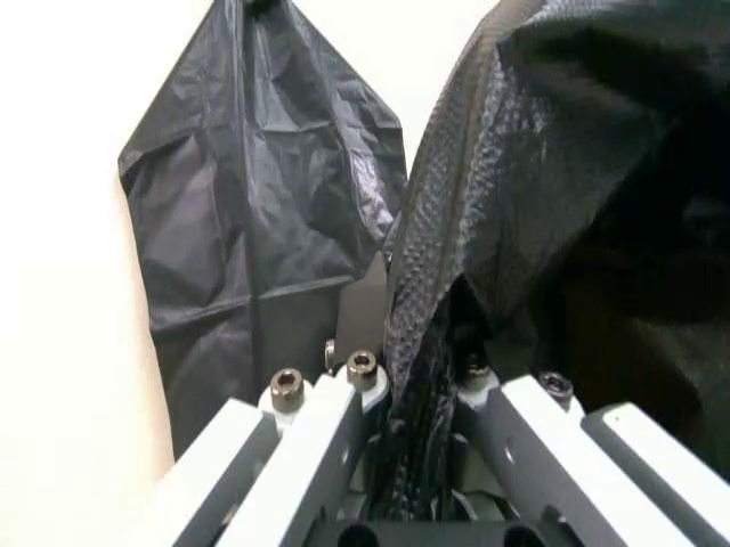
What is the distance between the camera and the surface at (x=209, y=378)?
301 mm
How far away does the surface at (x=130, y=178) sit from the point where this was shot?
303 mm
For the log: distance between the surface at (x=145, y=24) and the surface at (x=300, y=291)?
215 mm
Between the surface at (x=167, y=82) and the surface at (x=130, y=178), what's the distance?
69 mm
